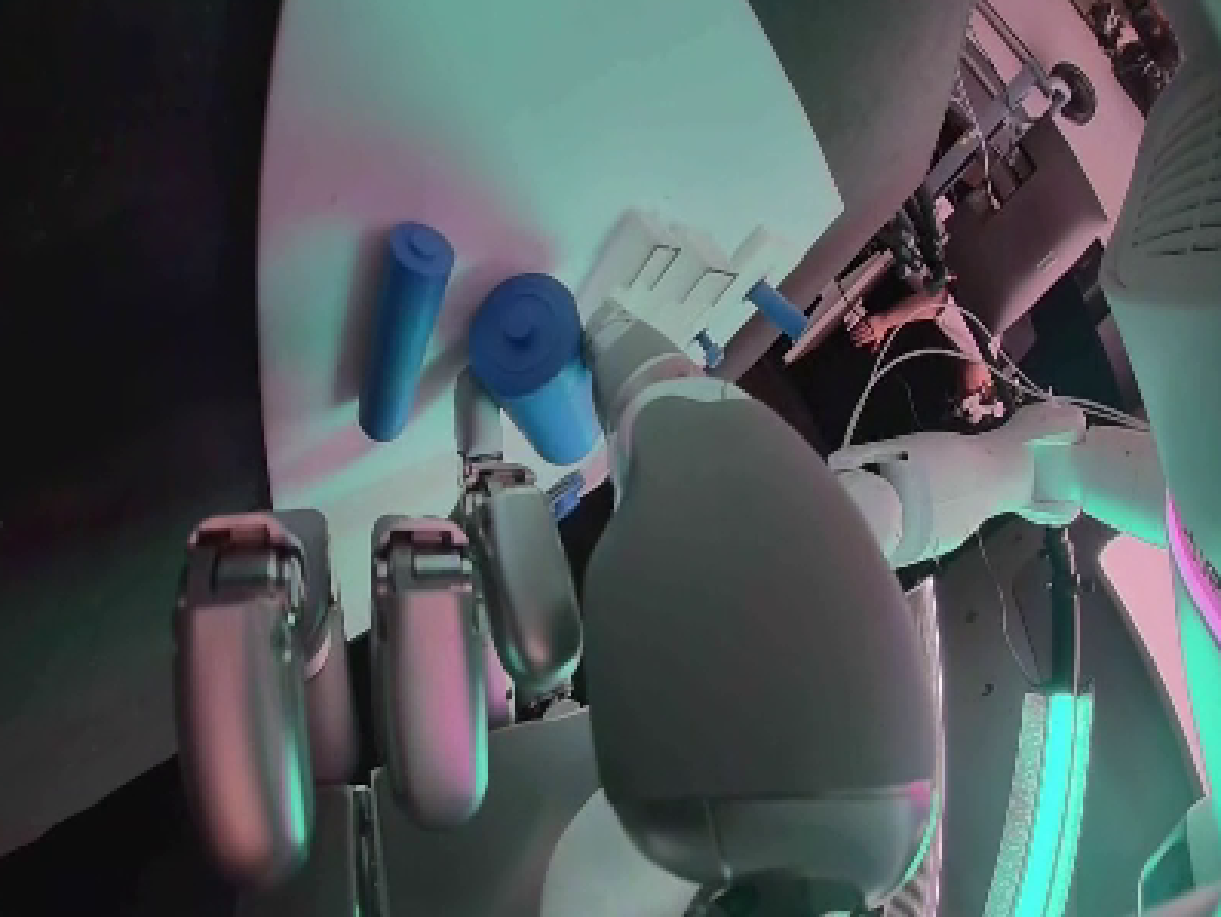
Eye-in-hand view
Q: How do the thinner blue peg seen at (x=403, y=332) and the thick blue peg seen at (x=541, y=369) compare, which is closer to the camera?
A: thinner blue peg
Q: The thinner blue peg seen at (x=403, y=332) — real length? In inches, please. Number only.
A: 1.9
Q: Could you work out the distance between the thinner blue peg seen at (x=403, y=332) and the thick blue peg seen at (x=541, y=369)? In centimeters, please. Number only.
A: 4.7
